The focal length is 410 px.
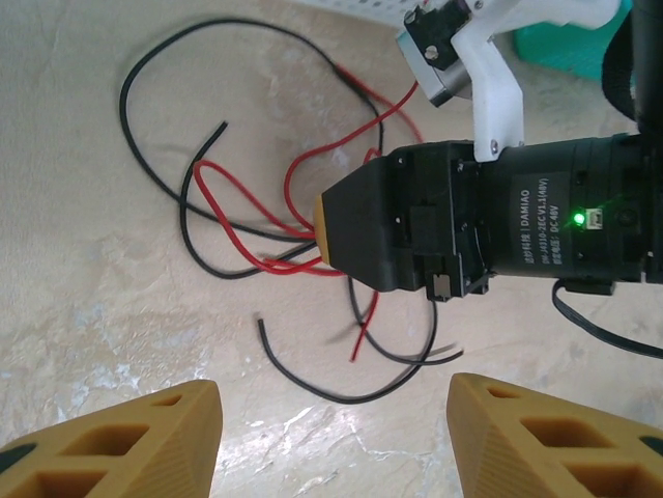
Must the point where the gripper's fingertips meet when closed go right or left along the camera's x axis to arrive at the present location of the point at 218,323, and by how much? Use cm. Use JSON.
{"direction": "left", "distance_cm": 6.2}

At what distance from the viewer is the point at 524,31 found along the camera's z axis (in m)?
0.36

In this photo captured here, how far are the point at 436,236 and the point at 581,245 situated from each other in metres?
0.05

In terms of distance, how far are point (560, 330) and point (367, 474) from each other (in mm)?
237

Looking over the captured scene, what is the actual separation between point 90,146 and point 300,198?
0.388ft

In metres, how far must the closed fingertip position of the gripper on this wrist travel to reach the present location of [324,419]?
0.18

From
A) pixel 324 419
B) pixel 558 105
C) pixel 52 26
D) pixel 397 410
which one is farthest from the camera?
pixel 558 105

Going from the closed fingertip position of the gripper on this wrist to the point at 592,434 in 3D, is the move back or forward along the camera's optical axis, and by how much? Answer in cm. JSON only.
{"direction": "back", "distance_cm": 2.8}

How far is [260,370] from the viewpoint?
0.775 ft

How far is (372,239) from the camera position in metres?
0.18

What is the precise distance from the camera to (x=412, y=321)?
0.29 m

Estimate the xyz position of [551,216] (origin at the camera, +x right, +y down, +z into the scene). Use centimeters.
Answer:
(8.2, -1.1, 14.6)

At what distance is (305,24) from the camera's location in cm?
26.7

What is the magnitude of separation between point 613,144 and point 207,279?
7.68 inches

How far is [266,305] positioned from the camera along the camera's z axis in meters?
0.24

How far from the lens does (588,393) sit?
0.40m

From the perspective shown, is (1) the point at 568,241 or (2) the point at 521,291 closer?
(1) the point at 568,241

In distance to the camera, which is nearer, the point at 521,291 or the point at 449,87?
the point at 449,87

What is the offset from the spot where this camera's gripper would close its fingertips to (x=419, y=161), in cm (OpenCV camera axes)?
(3.5, -6.8, 6.6)

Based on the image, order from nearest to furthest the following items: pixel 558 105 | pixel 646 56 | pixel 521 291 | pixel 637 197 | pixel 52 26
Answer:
1. pixel 646 56
2. pixel 637 197
3. pixel 52 26
4. pixel 521 291
5. pixel 558 105

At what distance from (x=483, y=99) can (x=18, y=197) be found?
21.1 cm

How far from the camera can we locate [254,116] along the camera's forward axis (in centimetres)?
24.5

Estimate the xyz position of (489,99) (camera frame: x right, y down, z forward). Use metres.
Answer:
(0.064, -0.058, 0.159)

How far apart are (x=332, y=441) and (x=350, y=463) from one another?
0.02 m

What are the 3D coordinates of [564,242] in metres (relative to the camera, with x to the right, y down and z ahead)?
(0.086, -0.001, 0.146)

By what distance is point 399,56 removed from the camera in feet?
1.00
